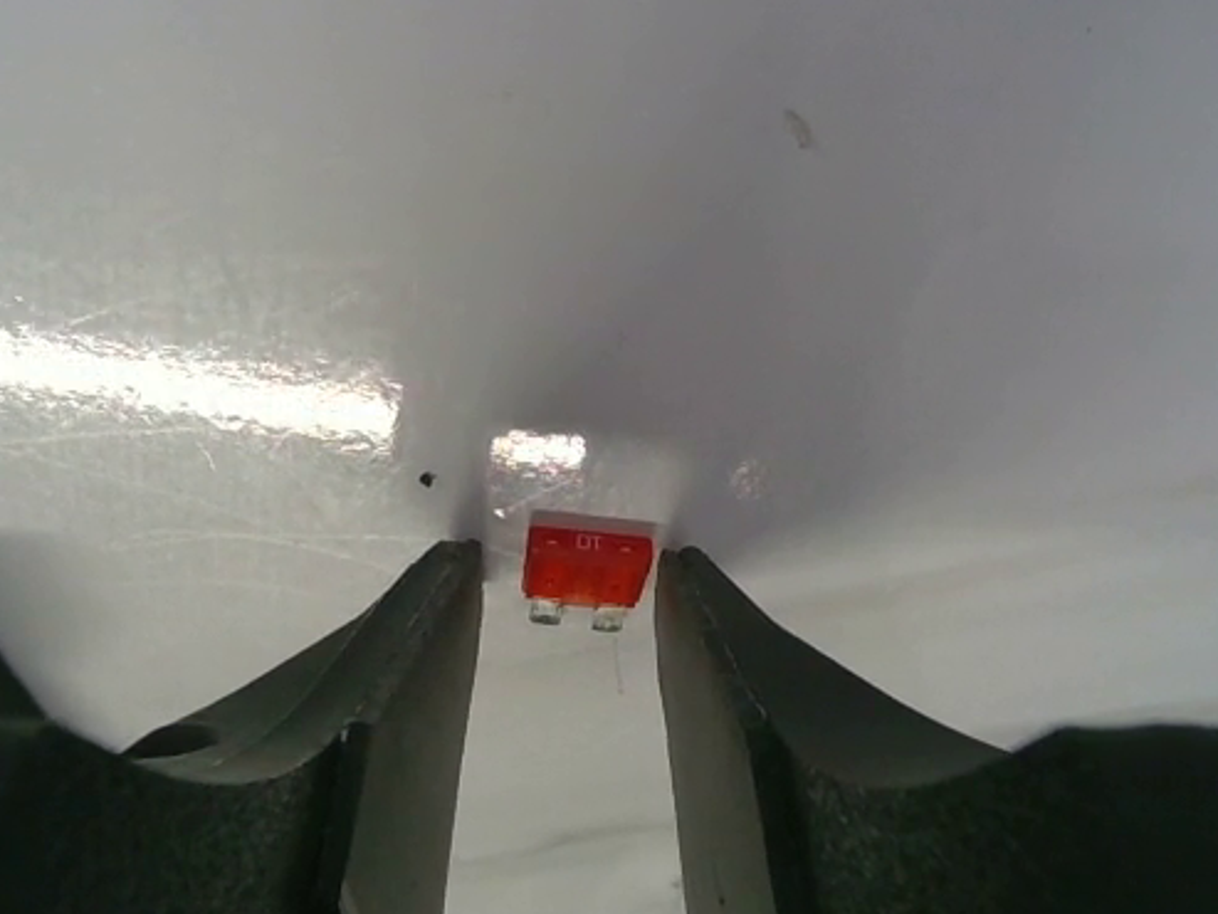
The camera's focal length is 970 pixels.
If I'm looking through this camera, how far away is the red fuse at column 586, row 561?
14.6 centimetres
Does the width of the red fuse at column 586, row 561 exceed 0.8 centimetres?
yes
